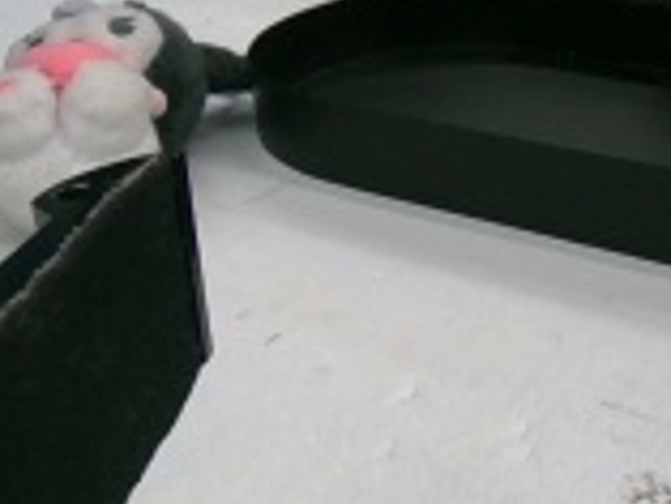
Question: What's the 3D distance the surface at (604, 164) to the surface at (420, 275)? Round it. Reply in plain English.
Answer: Close to 6cm.

Question: Of the surface at (506, 279) and the surface at (604, 6), which one is farther from the camera? Reply in plain English.
Answer: That's the surface at (604, 6).

Question: Taking depth into account, what's the distance between the surface at (510, 313) and the surface at (467, 378)? Round it. Reply in plain English.
Answer: approx 3cm

Question: How long would a straight line from the surface at (506, 279) to the surface at (604, 6) be? Round it. Reply in plain English.
Answer: My estimate is 19cm.

